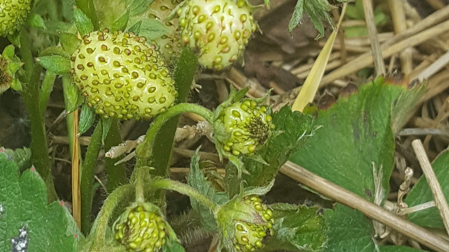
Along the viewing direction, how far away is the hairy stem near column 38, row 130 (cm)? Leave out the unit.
23.9
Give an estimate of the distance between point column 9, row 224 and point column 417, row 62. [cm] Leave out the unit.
16.5
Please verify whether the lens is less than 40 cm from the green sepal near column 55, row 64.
Yes.
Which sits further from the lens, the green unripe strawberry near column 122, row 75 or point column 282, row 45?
point column 282, row 45
